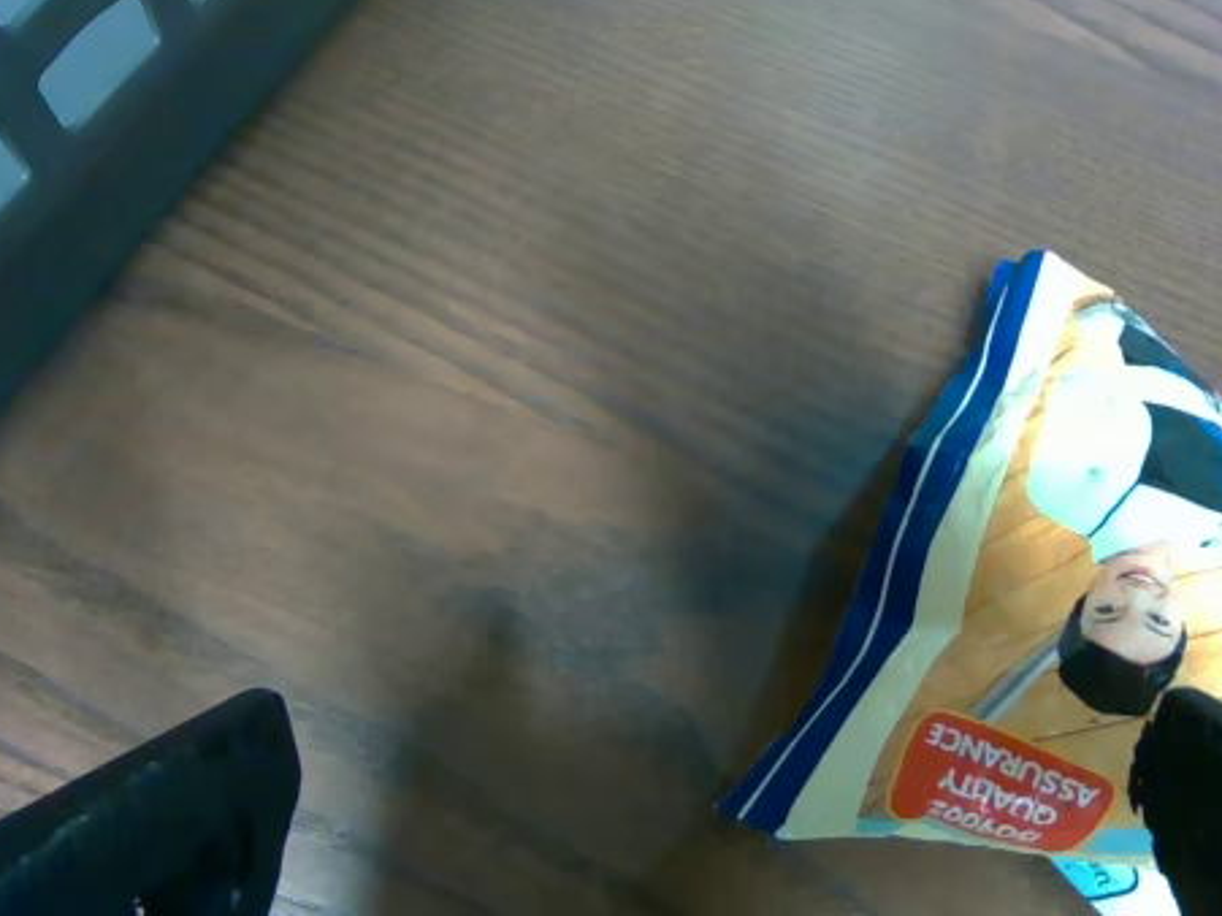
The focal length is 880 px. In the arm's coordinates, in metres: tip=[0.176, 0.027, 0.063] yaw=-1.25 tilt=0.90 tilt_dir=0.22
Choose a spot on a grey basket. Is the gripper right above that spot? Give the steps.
Grey basket: at (25, 104)
Spot straight below the gripper: (652, 781)
Offset right in the picture ≈ -0.115 m
Offset up in the picture ≈ 0.104 m
Picture right, in the arm's axes = (cos(yaw), sin(yaw)) = (cos(-1.25), sin(-1.25)) = (0.315, -0.949)
Picture up, in the arm's axes = (-sin(yaw), cos(yaw)) = (0.949, 0.315)
Move = offset right * picture right + offset up * picture up = -0.115 * (0.315, -0.949) + 0.104 * (0.949, 0.315) = (0.062, 0.142) m
Target = tip + move = (0.176, 0.027) + (0.062, 0.142) = (0.238, 0.169) m
Length of the move = sqrt(0.062^2 + 0.142^2) = 0.155 m
Lined up (within 0.02 m)? 0.155 >= 0.02, so no
